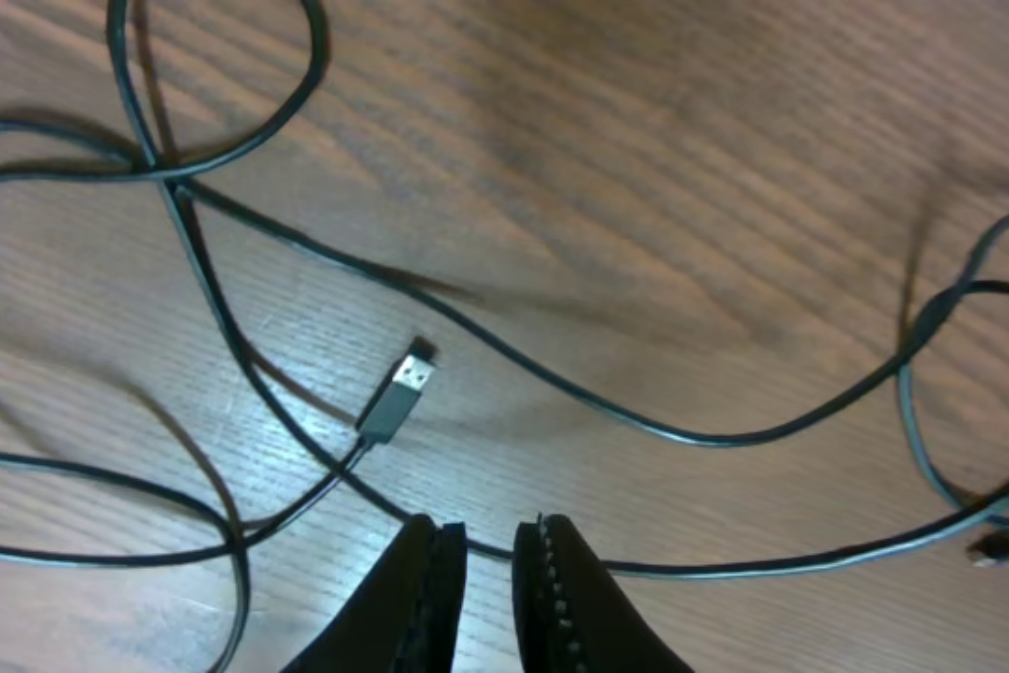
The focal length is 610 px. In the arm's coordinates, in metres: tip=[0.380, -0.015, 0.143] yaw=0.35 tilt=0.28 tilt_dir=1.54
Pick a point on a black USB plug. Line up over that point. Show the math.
Black USB plug: at (397, 395)
Spot straight below the gripper: (447, 348)
Gap right in the image: about -0.020 m
Gap up in the image: about -0.017 m
Image right, in the arm's axes = (cos(yaw), sin(yaw)) = (cos(0.35), sin(0.35)) = (0.939, 0.343)
Image up, in the arm's axes = (-sin(yaw), cos(yaw)) = (-0.343, 0.939)
Move = gap right * image right + gap up * image up = -0.020 * (0.939, 0.343) + (-0.017) * (-0.343, 0.939) = (-0.013, -0.023) m
New position = tip + move = (0.380, -0.015) + (-0.013, -0.023) = (0.367, -0.038) m
Length of the move = sqrt((-0.013)^2 + (-0.023)^2) = 0.026 m
Already lined up (within 0.02 m)? 0.026 >= 0.02, so no
